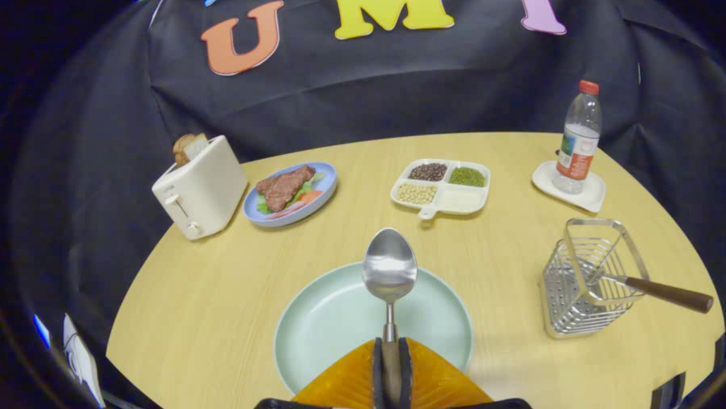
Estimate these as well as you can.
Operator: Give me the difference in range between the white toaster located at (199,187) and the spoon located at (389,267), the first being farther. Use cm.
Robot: 21.7
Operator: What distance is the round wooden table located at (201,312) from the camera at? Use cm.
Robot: 30.4
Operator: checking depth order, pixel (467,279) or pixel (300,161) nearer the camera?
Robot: pixel (467,279)
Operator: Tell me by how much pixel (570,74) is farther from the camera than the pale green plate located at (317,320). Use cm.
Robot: 27.6
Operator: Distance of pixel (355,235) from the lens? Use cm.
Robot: 37.7
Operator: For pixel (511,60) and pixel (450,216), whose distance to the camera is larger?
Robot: pixel (511,60)
